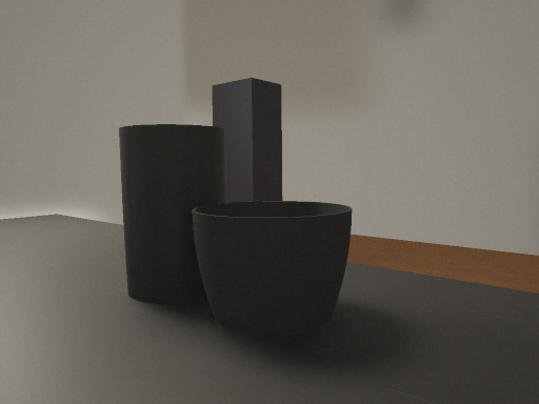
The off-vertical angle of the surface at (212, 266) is 9°.
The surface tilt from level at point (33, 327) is 0°.
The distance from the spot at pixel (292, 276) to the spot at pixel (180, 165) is 0.18 m.
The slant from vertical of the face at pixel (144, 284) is 2°.
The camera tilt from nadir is 85°.
